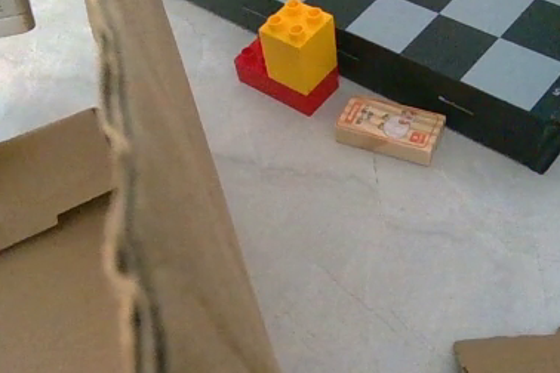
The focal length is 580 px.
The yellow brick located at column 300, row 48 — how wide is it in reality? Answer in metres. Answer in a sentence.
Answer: It's about 0.053 m across.
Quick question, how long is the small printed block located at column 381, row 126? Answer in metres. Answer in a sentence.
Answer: It comes to about 0.060 m.
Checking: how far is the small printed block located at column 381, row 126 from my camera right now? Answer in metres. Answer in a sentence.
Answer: I'd estimate 0.344 m.
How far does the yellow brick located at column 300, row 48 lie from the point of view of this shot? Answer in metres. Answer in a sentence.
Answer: It's about 0.331 m away.
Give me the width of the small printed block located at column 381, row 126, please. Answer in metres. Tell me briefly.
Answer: Around 0.031 m, I'd say.
